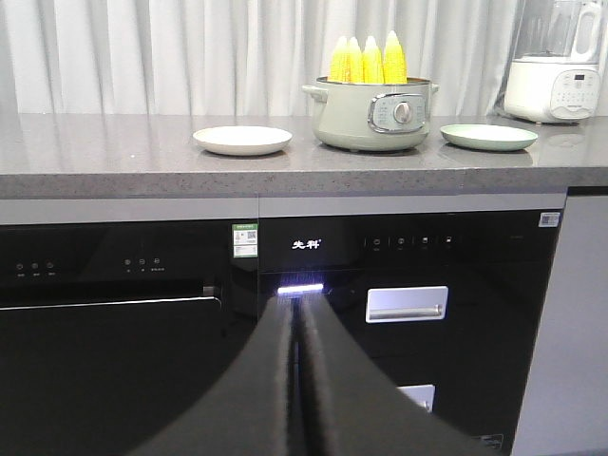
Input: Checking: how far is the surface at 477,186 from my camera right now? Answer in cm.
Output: 86 centimetres
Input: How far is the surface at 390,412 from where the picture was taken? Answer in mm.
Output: 69 millimetres
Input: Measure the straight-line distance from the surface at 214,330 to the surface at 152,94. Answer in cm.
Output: 77 centimetres
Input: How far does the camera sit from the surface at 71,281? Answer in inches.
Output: 33 inches
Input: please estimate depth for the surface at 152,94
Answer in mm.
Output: 1364 millimetres
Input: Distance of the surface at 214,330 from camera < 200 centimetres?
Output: yes
